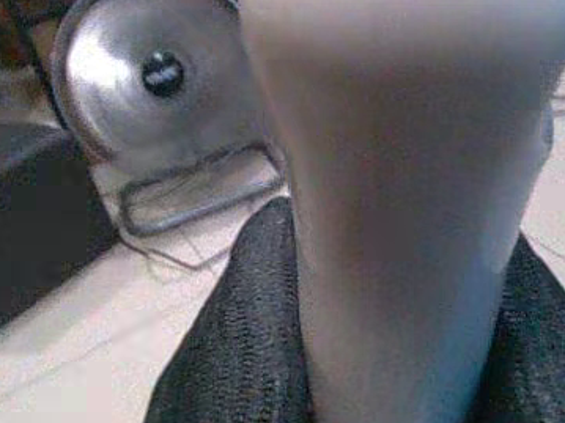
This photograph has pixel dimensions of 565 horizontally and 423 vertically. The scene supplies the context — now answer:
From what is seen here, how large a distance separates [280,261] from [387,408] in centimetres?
1.9

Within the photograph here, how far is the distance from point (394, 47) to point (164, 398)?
0.129 ft

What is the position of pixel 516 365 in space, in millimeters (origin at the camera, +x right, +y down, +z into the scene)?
(23, 15, 62)

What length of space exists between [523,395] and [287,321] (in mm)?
23

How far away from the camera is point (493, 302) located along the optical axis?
59mm

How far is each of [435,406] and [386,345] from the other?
1.0 cm

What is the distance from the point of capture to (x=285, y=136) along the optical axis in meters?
0.061

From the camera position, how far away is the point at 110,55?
1.261 metres

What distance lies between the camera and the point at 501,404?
62 millimetres

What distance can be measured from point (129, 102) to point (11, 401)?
0.574 metres

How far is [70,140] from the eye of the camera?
1.227 m

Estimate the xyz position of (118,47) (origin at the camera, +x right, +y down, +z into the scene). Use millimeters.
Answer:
(-318, -317, 1263)

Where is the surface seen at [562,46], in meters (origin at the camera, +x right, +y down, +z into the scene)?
(0.026, -0.016, 0.059)

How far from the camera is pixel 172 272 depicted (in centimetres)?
126.3

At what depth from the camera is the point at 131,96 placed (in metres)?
1.275

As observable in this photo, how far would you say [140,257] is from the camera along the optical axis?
4.317 ft

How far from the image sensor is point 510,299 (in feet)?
0.223
